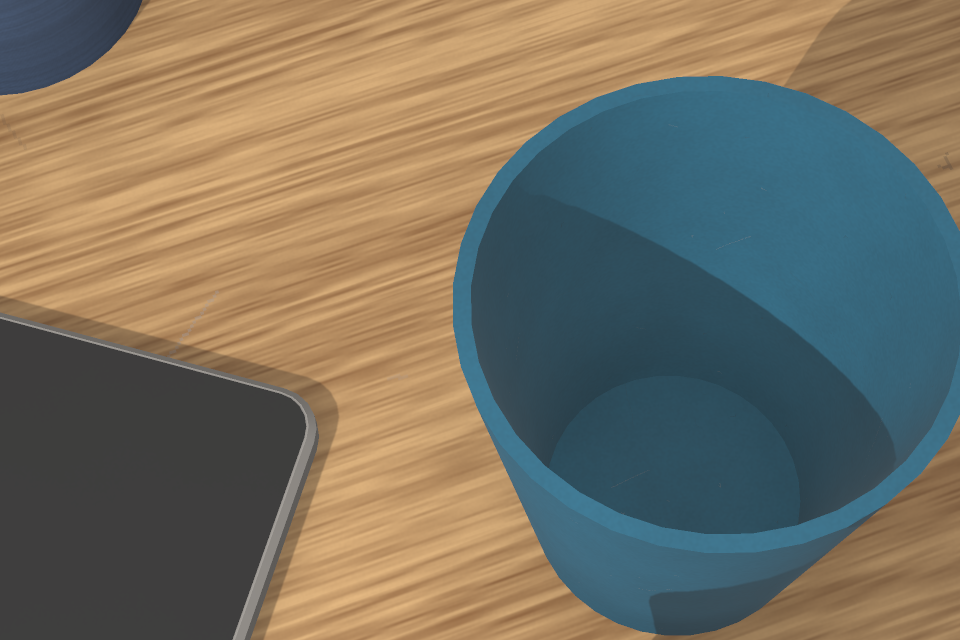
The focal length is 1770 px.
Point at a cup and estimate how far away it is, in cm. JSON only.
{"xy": [707, 340], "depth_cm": 37.1}
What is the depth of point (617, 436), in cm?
38.0
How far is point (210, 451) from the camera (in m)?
0.377
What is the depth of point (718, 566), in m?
0.281
